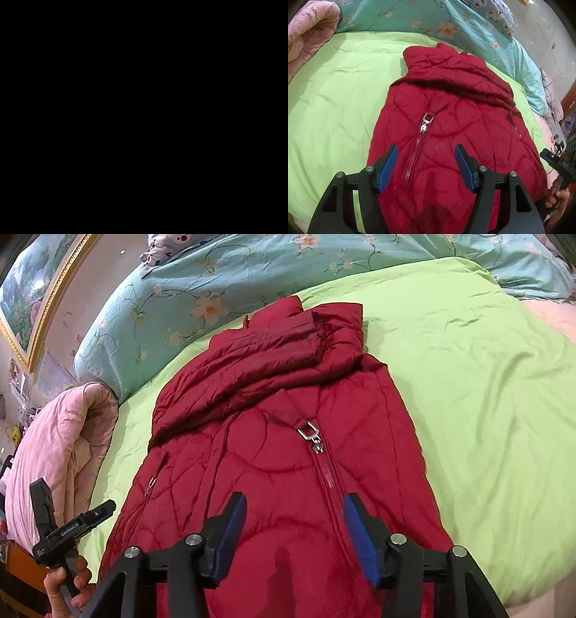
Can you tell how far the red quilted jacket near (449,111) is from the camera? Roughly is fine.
I'd estimate 24 cm.
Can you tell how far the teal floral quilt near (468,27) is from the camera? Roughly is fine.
I'd estimate 39 cm.
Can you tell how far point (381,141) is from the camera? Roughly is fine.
I'd estimate 15 cm.
